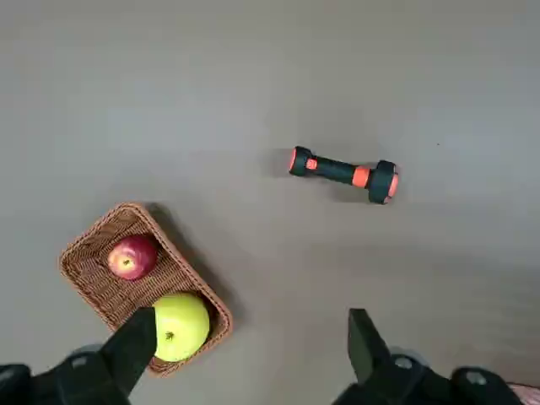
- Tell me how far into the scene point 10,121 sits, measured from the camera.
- Depth: 23.7 inches.
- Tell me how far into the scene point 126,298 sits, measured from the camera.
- Depth: 24.8 inches.
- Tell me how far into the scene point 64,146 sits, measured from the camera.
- Depth: 23.8 inches.
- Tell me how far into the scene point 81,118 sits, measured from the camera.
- Depth: 23.5 inches.
